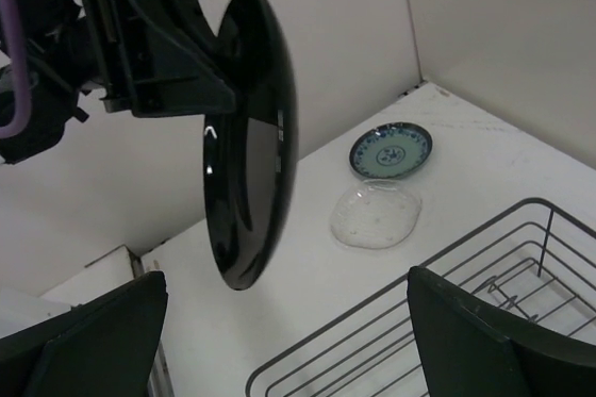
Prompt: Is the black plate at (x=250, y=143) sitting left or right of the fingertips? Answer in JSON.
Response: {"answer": "left"}

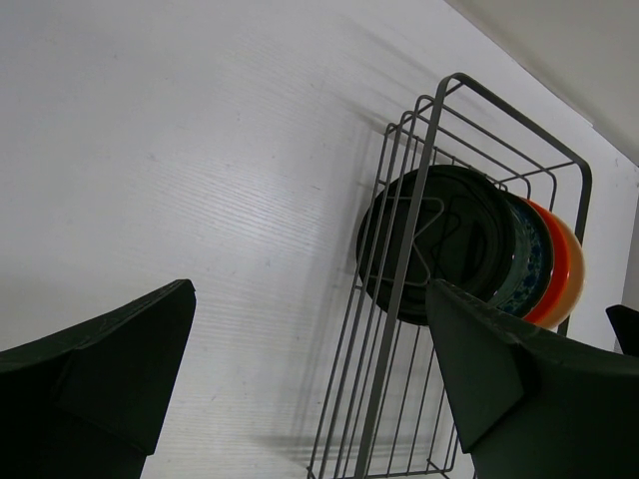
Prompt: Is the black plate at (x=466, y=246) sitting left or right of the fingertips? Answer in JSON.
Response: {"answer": "right"}

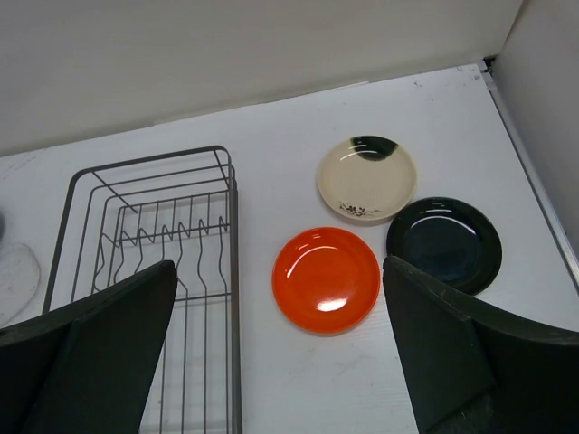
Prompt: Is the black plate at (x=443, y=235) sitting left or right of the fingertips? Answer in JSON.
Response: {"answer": "right"}

